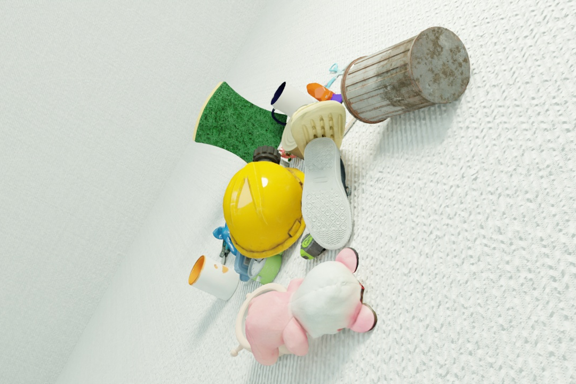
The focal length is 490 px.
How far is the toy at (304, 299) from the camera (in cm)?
77.2
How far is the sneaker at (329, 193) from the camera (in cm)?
93.8
